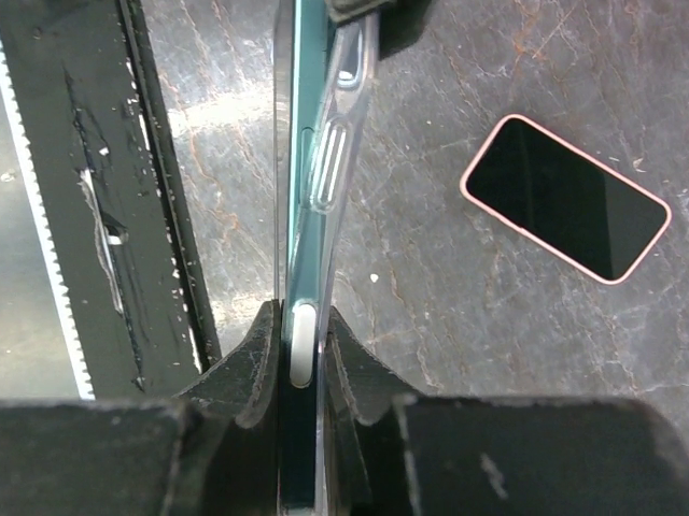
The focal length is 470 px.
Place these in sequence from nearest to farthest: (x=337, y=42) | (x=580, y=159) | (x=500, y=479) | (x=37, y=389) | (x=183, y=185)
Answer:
(x=500, y=479), (x=337, y=42), (x=580, y=159), (x=183, y=185), (x=37, y=389)

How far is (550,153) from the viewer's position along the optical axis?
374 millimetres

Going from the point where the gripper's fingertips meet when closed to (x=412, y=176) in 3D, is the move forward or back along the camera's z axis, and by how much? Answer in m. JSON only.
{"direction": "forward", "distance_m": 0.244}

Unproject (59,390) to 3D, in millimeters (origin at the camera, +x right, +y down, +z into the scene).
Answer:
(-279, 131, 432)

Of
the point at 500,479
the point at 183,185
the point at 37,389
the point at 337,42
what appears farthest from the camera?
the point at 37,389

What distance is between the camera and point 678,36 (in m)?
0.369

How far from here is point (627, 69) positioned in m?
0.374

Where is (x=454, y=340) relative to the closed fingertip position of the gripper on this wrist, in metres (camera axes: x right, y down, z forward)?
(0.108, 0.053, 0.259)

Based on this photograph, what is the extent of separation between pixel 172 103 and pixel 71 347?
9.86 inches

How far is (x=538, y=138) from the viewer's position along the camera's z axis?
37.3 cm

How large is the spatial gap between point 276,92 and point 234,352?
0.330m

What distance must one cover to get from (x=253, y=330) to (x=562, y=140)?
337 millimetres

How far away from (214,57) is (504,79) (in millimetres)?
240

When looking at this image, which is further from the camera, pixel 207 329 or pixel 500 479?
pixel 207 329

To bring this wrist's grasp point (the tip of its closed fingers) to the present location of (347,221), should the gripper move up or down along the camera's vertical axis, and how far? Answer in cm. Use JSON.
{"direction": "up", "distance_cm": 4.9}

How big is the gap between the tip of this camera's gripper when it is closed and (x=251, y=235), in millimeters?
269

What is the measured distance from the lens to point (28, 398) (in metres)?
0.435

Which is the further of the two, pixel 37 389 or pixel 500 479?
pixel 37 389

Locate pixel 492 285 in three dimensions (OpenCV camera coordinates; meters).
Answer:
(0.123, 0.023, 0.400)

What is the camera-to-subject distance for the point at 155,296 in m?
0.416

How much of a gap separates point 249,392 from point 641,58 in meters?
0.420

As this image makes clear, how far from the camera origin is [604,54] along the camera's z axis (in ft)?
1.225

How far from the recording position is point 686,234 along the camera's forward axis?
387 millimetres

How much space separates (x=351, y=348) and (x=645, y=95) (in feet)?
1.265

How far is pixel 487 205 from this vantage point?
381 mm

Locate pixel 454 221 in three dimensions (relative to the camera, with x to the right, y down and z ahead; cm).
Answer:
(9.1, -3.0, 39.5)

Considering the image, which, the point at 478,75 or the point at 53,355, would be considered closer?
the point at 478,75
